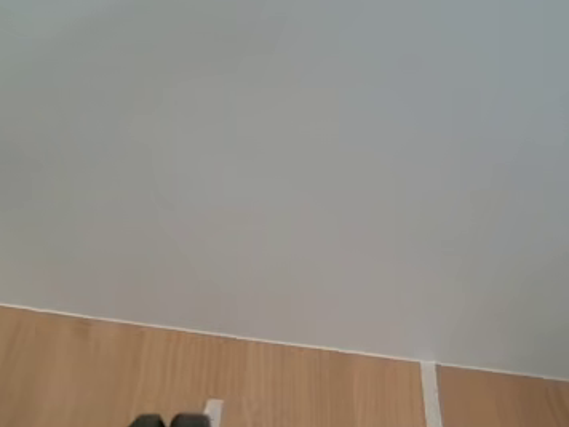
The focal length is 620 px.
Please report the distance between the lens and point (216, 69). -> Looks like 12.4 inches.
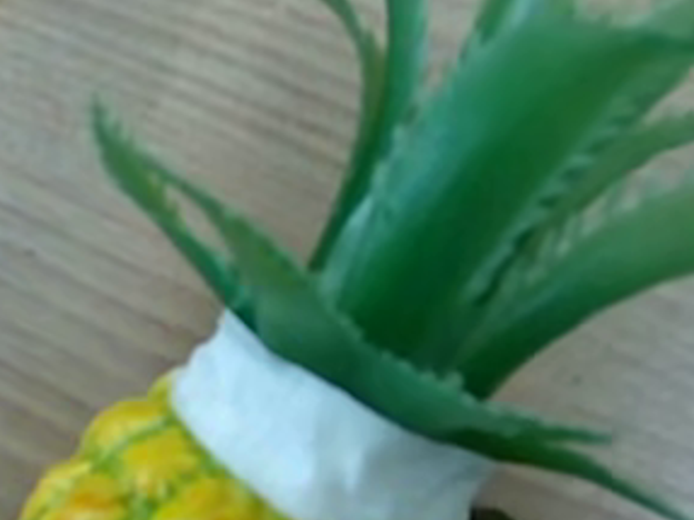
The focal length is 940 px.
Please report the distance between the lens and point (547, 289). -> Looks like 3.4 inches.
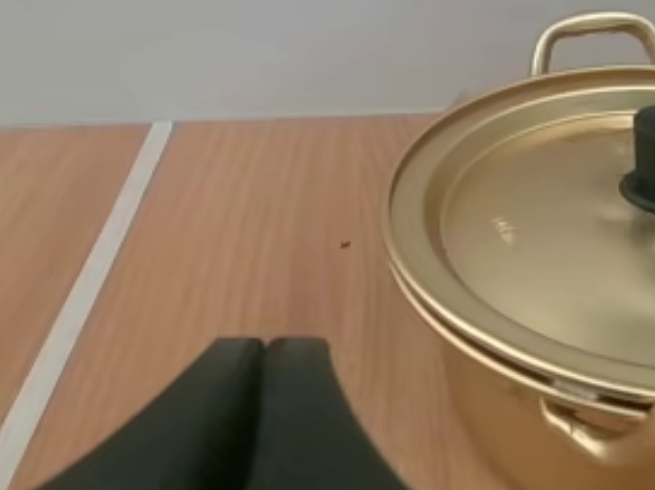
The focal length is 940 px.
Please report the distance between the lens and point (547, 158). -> Looks like 12.0 inches.
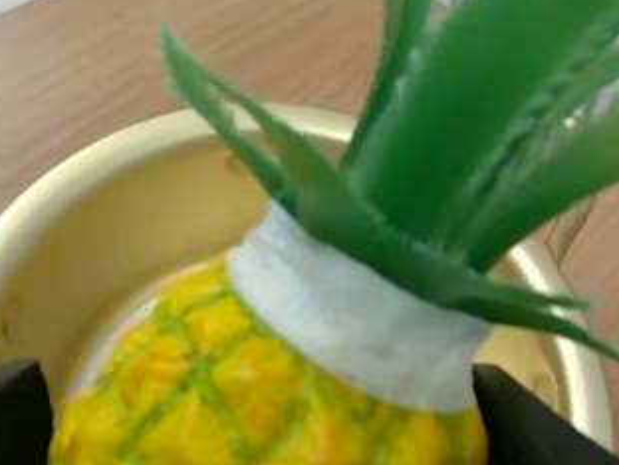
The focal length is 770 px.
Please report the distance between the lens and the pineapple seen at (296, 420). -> Looks like 3.2 inches.
